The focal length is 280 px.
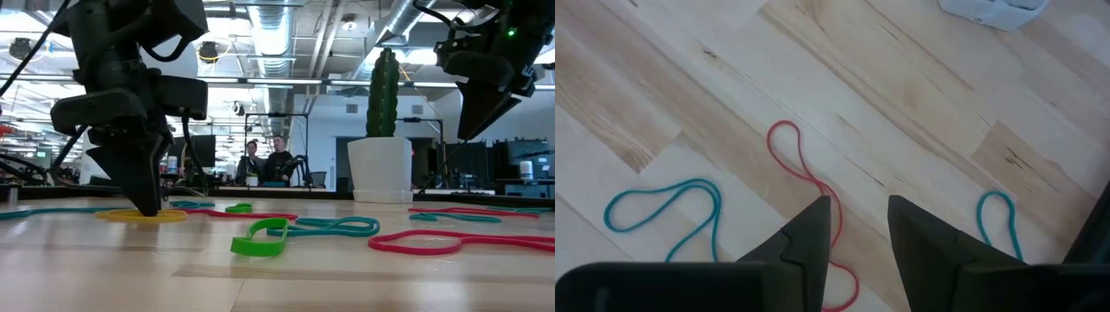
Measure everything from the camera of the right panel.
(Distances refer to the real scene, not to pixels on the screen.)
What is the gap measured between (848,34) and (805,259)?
219 mm

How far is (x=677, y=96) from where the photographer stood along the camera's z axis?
215mm

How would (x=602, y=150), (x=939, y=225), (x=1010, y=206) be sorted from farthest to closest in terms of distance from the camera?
1. (x=1010, y=206)
2. (x=602, y=150)
3. (x=939, y=225)

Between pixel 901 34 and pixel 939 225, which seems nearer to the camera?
pixel 939 225

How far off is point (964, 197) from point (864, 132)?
0.311 ft

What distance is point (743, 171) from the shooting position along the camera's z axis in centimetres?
21.0

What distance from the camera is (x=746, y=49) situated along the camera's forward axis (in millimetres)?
227

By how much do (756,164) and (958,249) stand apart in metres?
0.17

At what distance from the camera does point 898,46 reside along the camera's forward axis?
0.788 ft

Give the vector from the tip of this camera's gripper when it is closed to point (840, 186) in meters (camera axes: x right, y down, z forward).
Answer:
(-0.005, 0.003, 0.106)

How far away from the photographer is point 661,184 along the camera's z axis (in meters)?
0.20

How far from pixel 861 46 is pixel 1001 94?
0.421 feet

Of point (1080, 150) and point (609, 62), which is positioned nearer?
point (609, 62)

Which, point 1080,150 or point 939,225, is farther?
point 1080,150

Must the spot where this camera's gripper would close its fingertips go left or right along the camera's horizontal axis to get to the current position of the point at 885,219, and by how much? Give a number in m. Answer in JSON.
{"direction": "right", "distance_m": 0.029}

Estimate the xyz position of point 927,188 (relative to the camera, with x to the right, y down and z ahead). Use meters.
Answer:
(0.074, 0.024, 0.221)

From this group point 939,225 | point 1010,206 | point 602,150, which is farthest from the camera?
point 1010,206

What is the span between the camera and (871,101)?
229mm

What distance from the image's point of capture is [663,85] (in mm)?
215

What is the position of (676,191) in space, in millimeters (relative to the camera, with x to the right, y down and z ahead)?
(-114, 24, 203)

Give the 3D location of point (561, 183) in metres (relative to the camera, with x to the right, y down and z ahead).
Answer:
(-0.192, 0.018, 0.197)

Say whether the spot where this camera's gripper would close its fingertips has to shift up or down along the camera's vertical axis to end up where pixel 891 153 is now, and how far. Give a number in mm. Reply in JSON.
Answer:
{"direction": "up", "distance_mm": 23}

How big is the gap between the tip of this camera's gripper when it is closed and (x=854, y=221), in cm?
10.7

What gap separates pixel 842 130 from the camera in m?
0.22

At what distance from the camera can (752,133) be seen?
21.6 cm

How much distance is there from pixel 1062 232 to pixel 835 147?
19.7 cm
